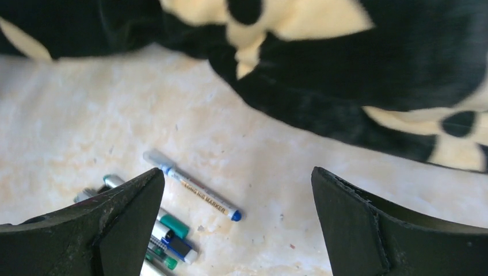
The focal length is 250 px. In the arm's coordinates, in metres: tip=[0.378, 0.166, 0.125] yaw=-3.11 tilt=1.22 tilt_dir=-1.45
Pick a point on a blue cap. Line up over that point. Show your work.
Blue cap: at (237, 215)
Going straight down, the gripper lands at: (264, 195)
Gap right in the image ≈ -0.025 m
Gap up in the image ≈ -0.019 m
Image right, in the arm's axes = (cos(yaw), sin(yaw)) = (cos(-3.11), sin(-3.11)) = (-1.000, -0.032)
Image up, in the arm's axes = (-sin(yaw), cos(yaw)) = (0.032, -1.000)
Move = gap right × image right + gap up × image up = -0.025 × (-1.000, -0.032) + (-0.019) × (0.032, -1.000) = (0.024, 0.020) m
New position = tip + move = (0.378, 0.166) + (0.024, 0.020) = (0.402, 0.186) m
Length of the move = √(0.024² + 0.020²) = 0.031 m
Lined up before the move (within 0.02 m)? 0.031 ≥ 0.02, so no
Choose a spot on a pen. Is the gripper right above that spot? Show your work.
Pen: at (155, 157)
Going straight down, the gripper lands at: (264, 195)
Gap right in the image ≈ -0.127 m
Gap up in the image ≈ 0.046 m
Image right, in the arm's axes = (cos(yaw), sin(yaw)) = (cos(-3.11), sin(-3.11)) = (-1.000, -0.032)
Image up, in the arm's axes = (-sin(yaw), cos(yaw)) = (0.032, -1.000)
Move = gap right × image right + gap up × image up = -0.127 × (-1.000, -0.032) + 0.046 × (0.032, -1.000) = (0.128, -0.042) m
New position = tip + move = (0.378, 0.166) + (0.128, -0.042) = (0.506, 0.124) m
Length of the move = √(0.128² + (-0.042)²) = 0.135 m
Lined up (within 0.02 m)? 0.135 ≥ 0.02, so no
